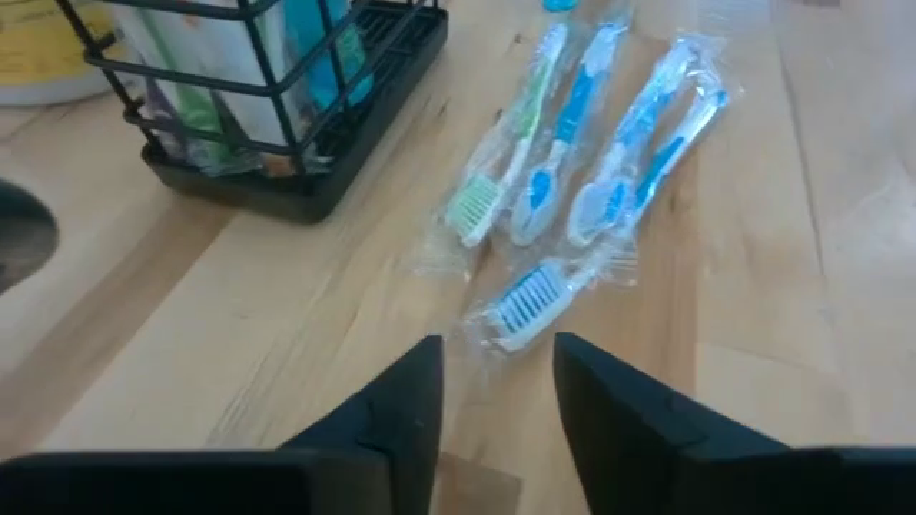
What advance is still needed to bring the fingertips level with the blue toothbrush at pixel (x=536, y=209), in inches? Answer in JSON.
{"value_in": 2.6}
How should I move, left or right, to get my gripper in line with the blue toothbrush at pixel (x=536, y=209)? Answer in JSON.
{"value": "right"}
